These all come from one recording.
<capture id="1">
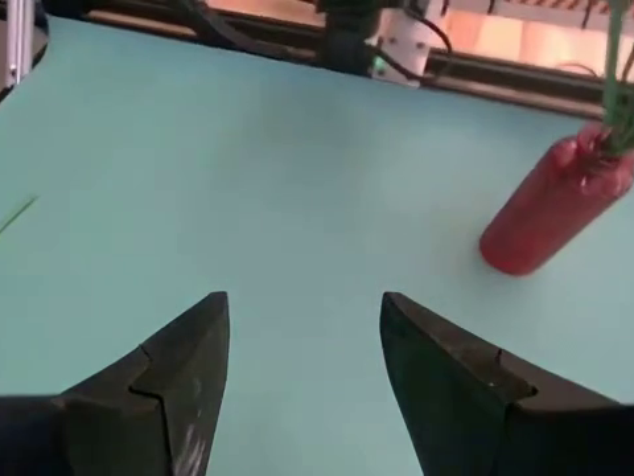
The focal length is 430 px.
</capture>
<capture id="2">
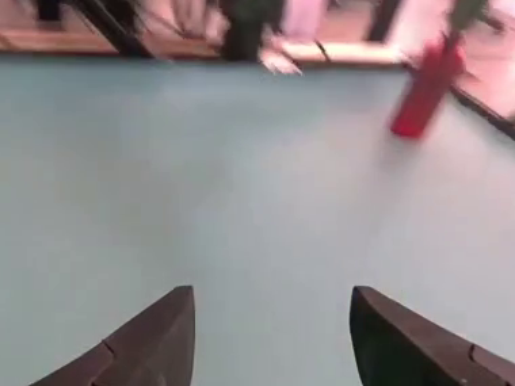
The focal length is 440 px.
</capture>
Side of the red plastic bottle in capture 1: right.
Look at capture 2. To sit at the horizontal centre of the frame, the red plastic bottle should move left.
